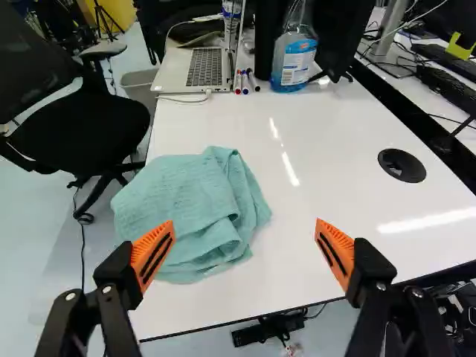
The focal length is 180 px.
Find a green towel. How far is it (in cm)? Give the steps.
Location: (207, 191)
Edge pixels: (161, 156), (215, 272)
Apparent size = √((215 - 161)² + (272 - 156)²) = 128 px
Actual size ≈ 19.5 cm
Distance from the camera = focal length × actual size / apparent size = 180 × 19.5 / 128 = 27.4 cm
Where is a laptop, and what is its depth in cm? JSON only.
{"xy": [189, 70], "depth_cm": 56.0}
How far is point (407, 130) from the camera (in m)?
0.416
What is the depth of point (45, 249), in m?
1.009
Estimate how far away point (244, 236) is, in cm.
24.7
